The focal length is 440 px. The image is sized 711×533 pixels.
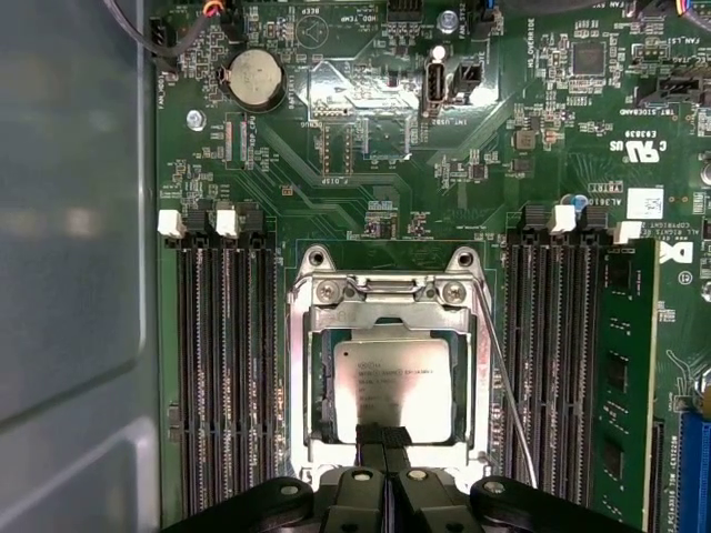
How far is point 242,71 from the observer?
0.523 ft

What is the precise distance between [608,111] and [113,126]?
17.6 centimetres

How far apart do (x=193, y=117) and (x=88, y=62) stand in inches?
1.52

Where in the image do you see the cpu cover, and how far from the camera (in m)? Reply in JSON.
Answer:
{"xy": [389, 315], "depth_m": 0.160}

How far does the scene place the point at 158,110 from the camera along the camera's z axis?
0.167 metres

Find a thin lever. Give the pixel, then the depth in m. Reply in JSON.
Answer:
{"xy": [511, 401], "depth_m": 0.166}

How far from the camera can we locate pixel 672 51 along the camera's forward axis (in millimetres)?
159

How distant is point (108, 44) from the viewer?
0.143 metres

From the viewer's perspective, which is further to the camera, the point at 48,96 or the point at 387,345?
the point at 387,345

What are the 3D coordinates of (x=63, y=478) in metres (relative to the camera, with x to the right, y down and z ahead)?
(-0.084, 0.059, 0.124)

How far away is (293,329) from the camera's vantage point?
0.548 ft

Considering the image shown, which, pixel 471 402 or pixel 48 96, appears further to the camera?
pixel 471 402

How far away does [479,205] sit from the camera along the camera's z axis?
16.4cm

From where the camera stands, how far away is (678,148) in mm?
160

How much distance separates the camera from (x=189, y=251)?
0.163m

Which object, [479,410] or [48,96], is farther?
[479,410]

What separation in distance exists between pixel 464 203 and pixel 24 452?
0.502ft

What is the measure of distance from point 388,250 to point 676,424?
129mm

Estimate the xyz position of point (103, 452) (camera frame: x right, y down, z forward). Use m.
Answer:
(-0.083, 0.059, 0.143)
